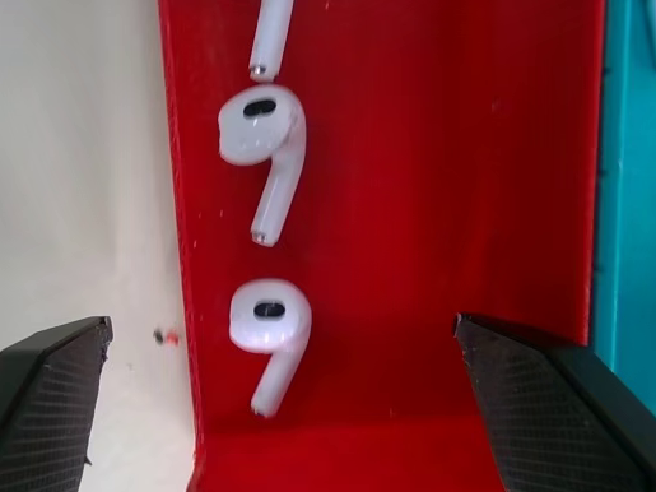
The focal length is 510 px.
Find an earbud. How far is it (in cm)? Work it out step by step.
Pixel: (271, 315)
Opposite edges: (270, 279), (270, 416)
Apparent size = 416 - 279 = 137 px
Actual size ~ 3.3 cm
Distance = focal length * actual size / apparent size = 510 * 3.3 / 137 = 12.3 cm
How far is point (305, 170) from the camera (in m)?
0.12
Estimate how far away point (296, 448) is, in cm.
12.0
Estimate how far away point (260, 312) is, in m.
0.12
